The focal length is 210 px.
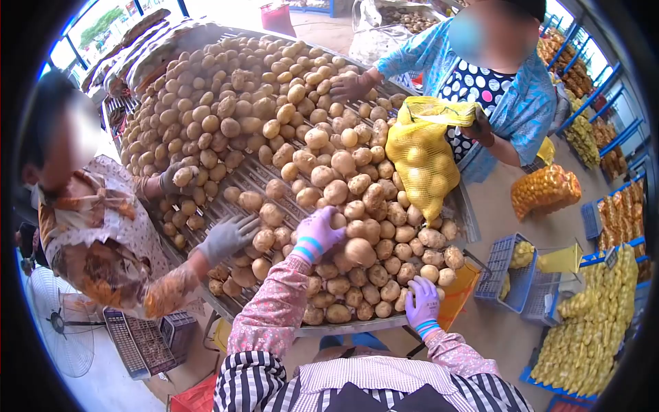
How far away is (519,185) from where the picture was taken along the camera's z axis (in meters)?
1.28

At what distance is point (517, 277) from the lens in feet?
3.71

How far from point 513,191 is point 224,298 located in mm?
2072

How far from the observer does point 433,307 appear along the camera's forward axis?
0.47 m

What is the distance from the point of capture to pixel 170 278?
0.35 metres

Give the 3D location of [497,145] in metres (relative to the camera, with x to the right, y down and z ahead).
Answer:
(0.408, -0.157, 0.408)

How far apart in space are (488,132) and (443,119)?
110mm

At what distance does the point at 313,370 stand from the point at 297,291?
162 millimetres

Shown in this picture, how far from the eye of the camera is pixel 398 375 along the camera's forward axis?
230mm

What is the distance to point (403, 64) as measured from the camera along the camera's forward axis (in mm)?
577

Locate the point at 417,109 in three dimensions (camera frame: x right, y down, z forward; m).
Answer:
(0.229, -0.282, 0.532)

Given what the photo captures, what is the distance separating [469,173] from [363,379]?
2.263 ft

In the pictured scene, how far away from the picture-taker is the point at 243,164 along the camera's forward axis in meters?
0.64

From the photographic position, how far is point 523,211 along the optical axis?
52.41 inches

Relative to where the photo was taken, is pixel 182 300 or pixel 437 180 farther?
pixel 437 180

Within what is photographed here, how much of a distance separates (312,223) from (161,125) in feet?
2.09

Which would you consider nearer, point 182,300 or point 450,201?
point 182,300

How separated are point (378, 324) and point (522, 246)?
1387 millimetres

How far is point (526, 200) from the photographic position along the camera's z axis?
1240 mm

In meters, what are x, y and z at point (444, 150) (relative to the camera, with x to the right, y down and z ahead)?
(0.299, -0.158, 0.522)
